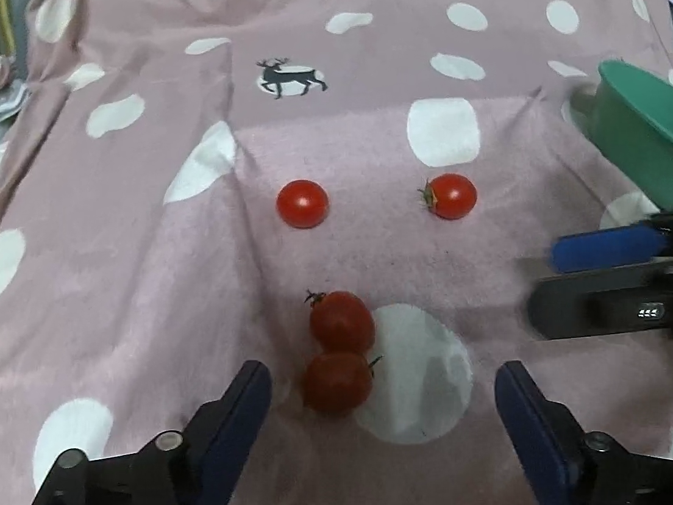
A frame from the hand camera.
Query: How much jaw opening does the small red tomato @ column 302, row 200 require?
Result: 0.030 meters
